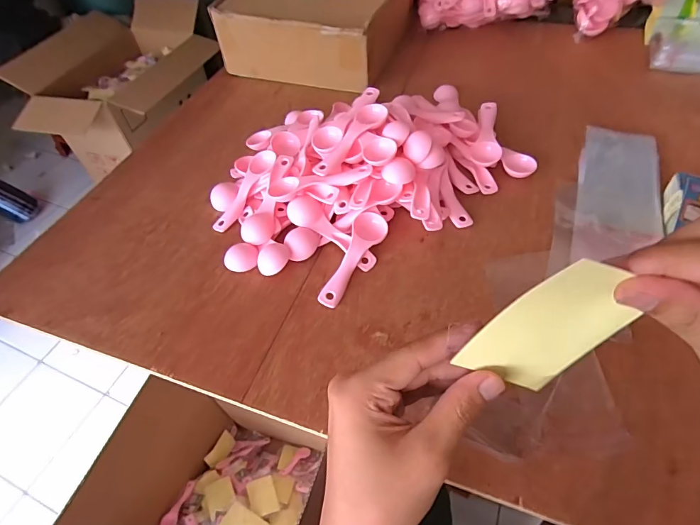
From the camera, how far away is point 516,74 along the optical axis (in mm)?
637

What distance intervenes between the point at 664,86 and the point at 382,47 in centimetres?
42.4

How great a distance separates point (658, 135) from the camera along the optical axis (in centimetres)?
52.5

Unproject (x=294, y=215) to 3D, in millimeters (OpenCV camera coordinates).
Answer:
(-61, -52, 440)

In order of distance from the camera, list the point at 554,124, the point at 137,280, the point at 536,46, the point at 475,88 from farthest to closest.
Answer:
the point at 536,46 > the point at 475,88 > the point at 554,124 > the point at 137,280

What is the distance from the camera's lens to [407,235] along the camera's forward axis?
0.44m

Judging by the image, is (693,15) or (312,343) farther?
(693,15)

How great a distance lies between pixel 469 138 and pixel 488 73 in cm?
22.2

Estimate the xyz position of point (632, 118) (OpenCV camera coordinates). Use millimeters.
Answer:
(384, -196, 542)

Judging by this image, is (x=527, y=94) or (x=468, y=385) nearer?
(x=468, y=385)

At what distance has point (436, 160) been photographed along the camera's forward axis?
44.2 cm

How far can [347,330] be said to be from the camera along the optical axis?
375mm

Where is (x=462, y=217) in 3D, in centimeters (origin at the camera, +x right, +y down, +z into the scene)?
(12.6, -5.0, 44.7)

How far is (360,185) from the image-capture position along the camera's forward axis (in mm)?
438

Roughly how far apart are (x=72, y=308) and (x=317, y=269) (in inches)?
10.06

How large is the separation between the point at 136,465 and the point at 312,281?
27.64 inches

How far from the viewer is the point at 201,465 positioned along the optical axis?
1.11 m

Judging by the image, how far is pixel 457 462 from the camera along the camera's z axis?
298 millimetres

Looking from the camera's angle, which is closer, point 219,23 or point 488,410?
point 488,410

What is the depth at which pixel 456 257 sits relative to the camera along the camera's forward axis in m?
0.43

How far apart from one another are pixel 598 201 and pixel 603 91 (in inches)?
9.45

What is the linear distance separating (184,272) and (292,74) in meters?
0.42

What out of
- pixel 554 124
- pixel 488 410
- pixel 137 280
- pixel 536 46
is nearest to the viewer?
pixel 488 410
